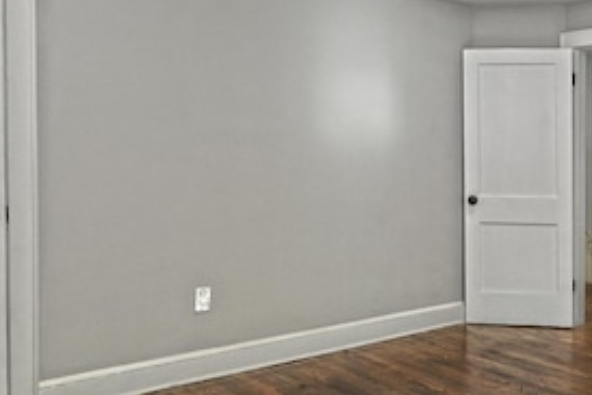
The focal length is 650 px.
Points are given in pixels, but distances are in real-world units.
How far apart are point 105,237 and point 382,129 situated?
2.01 m

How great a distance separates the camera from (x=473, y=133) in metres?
4.90

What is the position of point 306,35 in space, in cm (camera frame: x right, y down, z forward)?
(9, -105, 422)

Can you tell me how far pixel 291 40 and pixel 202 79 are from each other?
0.67m

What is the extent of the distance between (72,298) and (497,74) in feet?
10.8

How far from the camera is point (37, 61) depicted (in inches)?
133

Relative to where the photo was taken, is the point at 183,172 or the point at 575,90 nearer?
the point at 183,172

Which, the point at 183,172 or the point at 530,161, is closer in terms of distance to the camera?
the point at 183,172

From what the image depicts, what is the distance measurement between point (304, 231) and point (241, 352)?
2.76 feet

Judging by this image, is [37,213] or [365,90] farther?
[365,90]

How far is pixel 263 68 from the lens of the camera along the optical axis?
4.04 meters

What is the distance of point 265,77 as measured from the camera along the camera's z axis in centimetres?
406

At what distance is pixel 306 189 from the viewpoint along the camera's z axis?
4.27 m

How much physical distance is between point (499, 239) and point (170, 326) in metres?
2.55

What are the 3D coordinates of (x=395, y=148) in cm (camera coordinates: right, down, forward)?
(74, -36, 467)

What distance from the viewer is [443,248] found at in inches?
195

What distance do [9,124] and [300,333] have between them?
2.07 m

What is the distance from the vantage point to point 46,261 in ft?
11.3

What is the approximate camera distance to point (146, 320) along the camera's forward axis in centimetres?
372

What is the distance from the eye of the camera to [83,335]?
355 centimetres

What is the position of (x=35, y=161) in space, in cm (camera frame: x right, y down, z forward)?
(-123, -18, 338)
